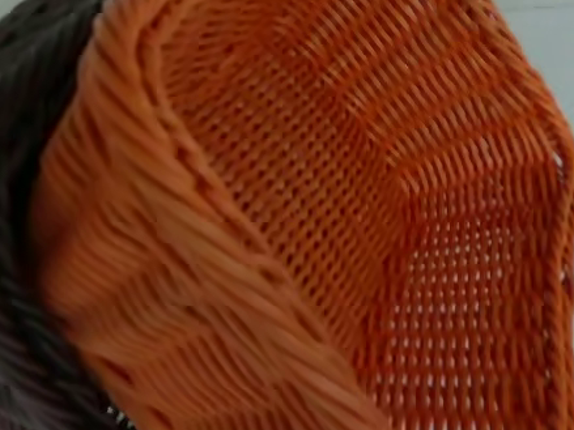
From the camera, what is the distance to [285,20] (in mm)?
390

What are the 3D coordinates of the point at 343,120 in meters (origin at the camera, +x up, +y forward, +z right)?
(0.051, 0.423, 0.030)

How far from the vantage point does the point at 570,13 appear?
2.591 ft

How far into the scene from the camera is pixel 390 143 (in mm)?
434

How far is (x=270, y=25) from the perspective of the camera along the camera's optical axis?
1.271ft

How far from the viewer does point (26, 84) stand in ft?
0.640

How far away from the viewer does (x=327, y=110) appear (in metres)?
0.418

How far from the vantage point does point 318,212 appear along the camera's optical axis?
0.405 m

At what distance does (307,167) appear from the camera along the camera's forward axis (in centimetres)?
40.7

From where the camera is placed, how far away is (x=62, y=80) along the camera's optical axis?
202 mm
